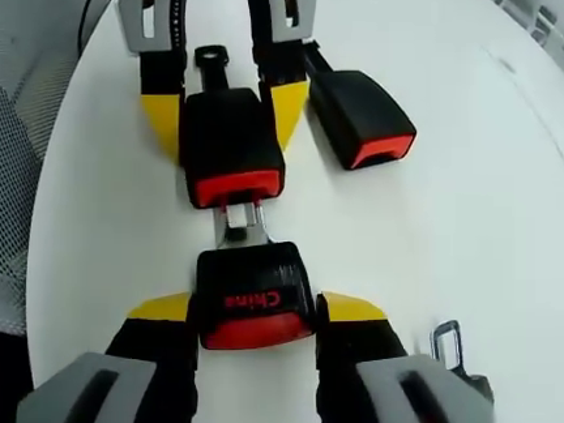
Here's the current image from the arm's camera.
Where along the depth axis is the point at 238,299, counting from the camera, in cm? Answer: 11.3 centimeters
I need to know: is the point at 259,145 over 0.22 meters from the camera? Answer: no
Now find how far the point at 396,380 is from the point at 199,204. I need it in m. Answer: 0.125 meters
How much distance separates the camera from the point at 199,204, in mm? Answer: 145 millimeters
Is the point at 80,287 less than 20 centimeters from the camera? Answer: yes
